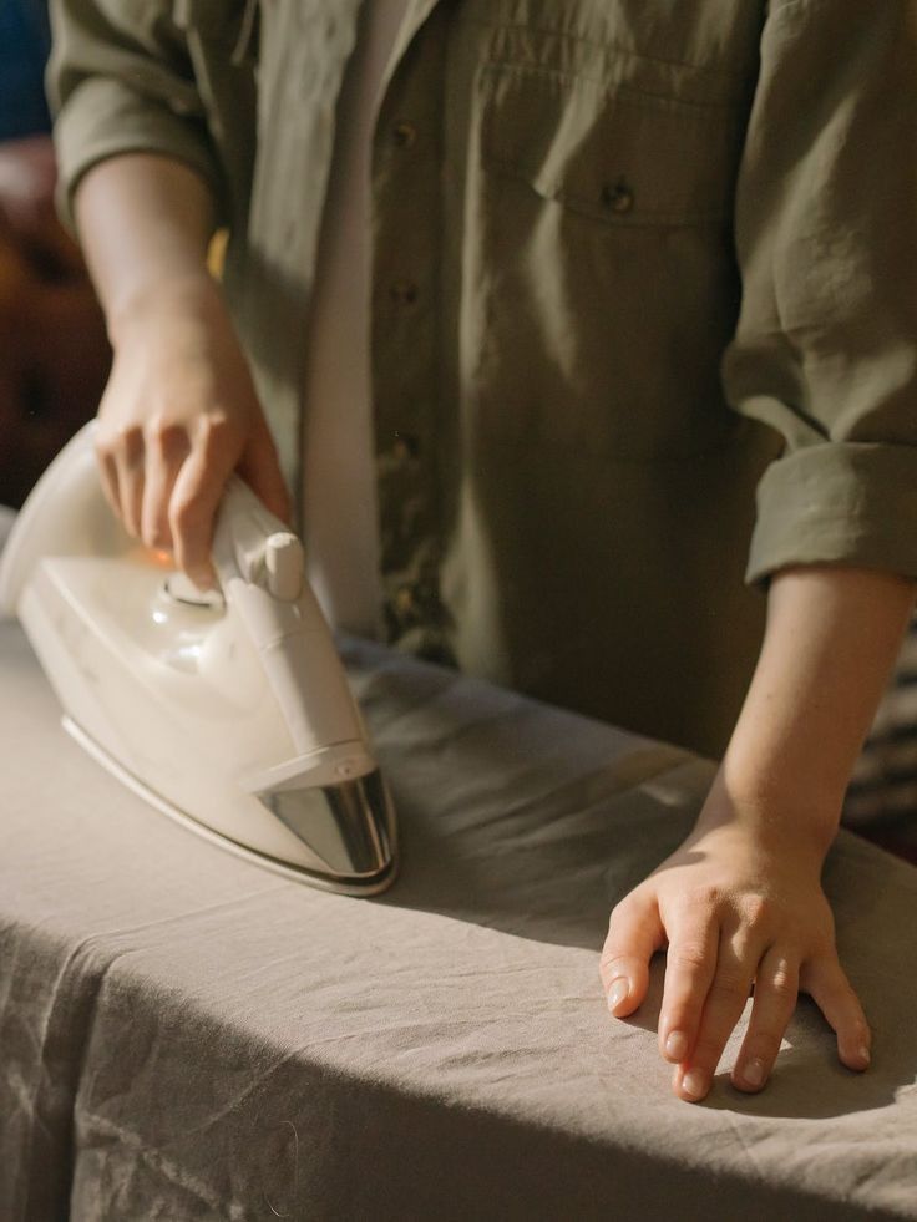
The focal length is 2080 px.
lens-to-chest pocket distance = 119.9 cm
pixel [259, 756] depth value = 110.7 cm
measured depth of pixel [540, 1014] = 98.7 cm
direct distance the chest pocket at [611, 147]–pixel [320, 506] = 33.4 cm
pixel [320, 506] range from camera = 139.8 cm
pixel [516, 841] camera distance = 114.1 cm
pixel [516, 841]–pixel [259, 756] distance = 15.0 cm
